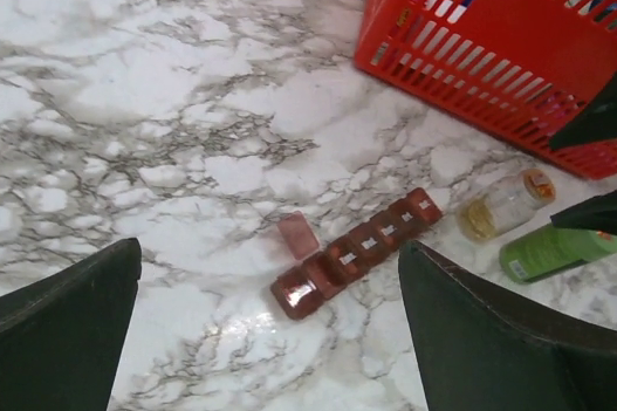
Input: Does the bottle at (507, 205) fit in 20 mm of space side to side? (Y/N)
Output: N.
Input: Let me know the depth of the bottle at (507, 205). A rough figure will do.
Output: 0.45 m.
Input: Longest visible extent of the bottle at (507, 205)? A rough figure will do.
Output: 0.10 m.
